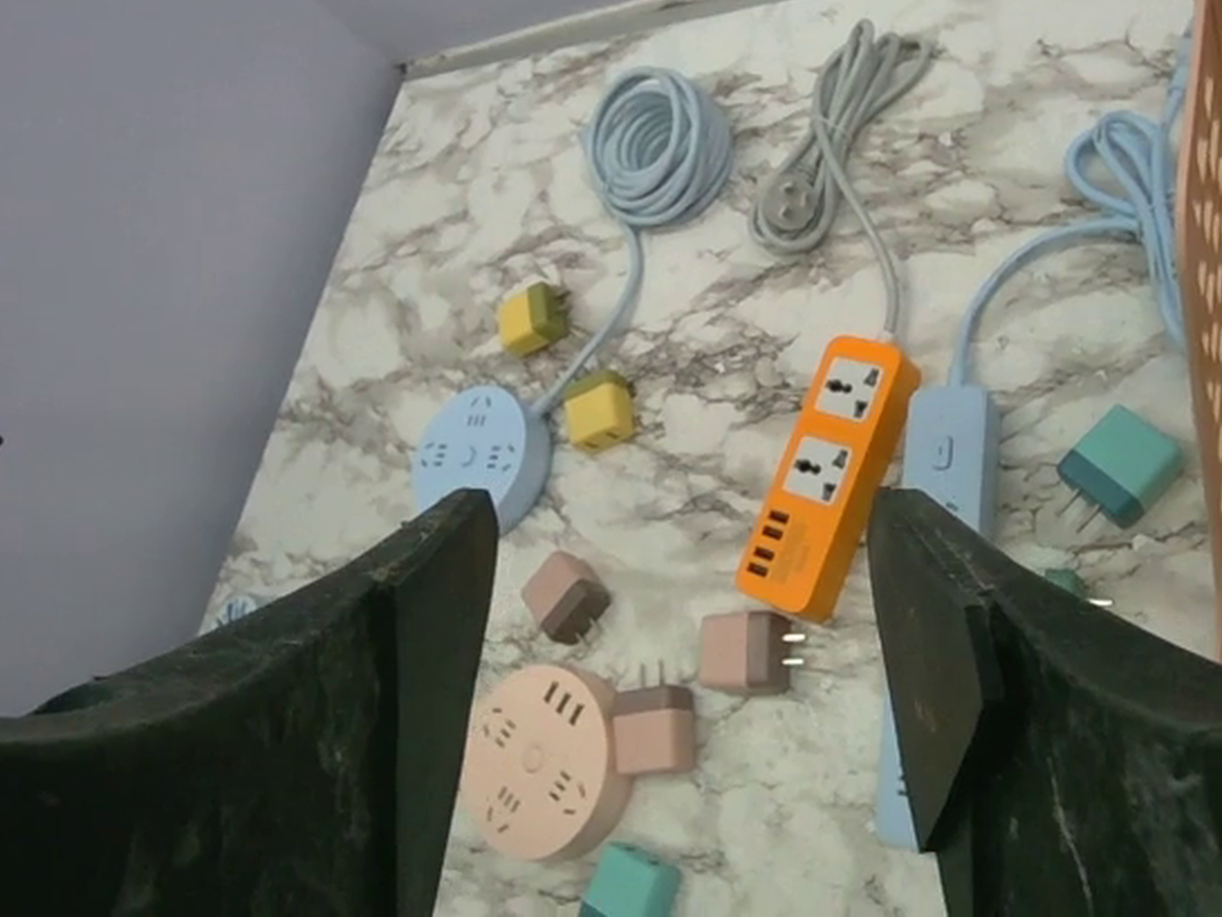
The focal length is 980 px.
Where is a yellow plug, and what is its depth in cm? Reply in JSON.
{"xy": [534, 321], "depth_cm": 70.6}
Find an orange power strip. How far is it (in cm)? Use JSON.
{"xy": [797, 557], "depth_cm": 52.7}
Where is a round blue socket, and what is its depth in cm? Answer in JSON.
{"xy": [487, 436], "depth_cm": 68.3}
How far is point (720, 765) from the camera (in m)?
0.54
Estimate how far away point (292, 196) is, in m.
0.93
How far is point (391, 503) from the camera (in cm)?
74.9
